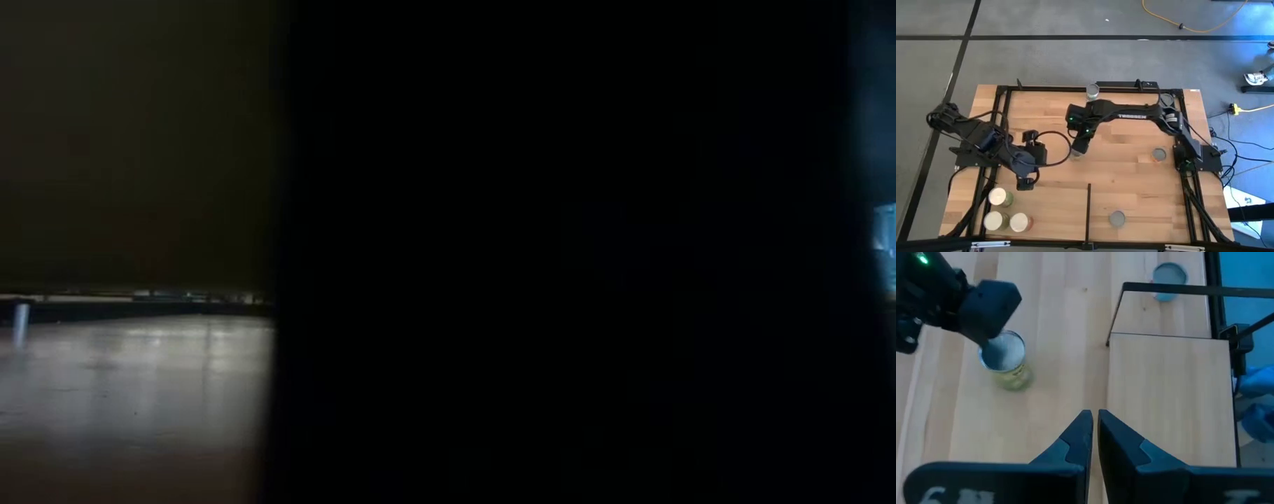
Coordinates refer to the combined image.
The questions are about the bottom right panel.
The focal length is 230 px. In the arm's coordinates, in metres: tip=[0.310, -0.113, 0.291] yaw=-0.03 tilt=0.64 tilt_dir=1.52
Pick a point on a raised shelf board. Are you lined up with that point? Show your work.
Raised shelf board: at (1168, 392)
Going straight down, the gripper lands at: (1075, 439)
Error right in the image ≈ 0.146 m
Error up in the image ≈ 0.071 m
Image right, in the arm's axes = (cos(yaw), sin(yaw)) = (cos(-0.03), sin(-0.03)) = (1.000, -0.030)
Image up, in the arm's axes = (-sin(yaw), cos(yaw)) = (0.030, 1.000)
Move = error right × image right + error up × image up = 0.146 × (1.000, -0.030) + 0.071 × (0.030, 1.000) = (0.148, 0.067) m
Target = tip + move = (0.310, -0.113) + (0.148, 0.067) = (0.458, -0.046) m
Distance to move = √(0.148² + 0.067²) = 0.162 m
Lined up (within 0.02 m)? 0.162 ≥ 0.02, so no
